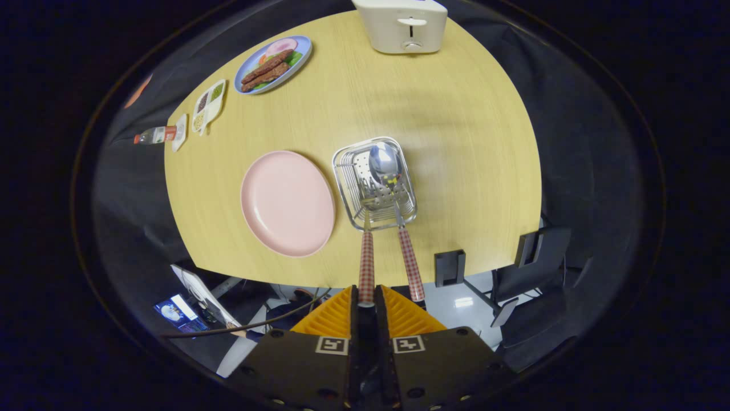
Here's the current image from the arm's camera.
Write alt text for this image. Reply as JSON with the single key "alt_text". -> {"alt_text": "Wrist-camera view of a gripper above a wooden table with dishes, a wire basket of utensils and a white appliance"}
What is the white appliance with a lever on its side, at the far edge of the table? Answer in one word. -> Toaster
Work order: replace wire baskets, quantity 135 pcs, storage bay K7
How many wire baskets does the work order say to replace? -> The work order says to replace 135 wire baskets.
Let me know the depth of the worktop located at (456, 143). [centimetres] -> The distance between the lens and the worktop located at (456, 143) is 24.3cm.
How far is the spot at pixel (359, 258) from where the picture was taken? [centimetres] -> The distance from the camera to the spot at pixel (359, 258) is 32.8cm.
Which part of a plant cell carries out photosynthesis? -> The chloroplast
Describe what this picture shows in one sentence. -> A gripper with yellow fingers reaches toward a light wooden table holding a metal basket with checked-handled utensils, an empty pink plate, a plate of food, a small divided dish and a white kitchen appliance.
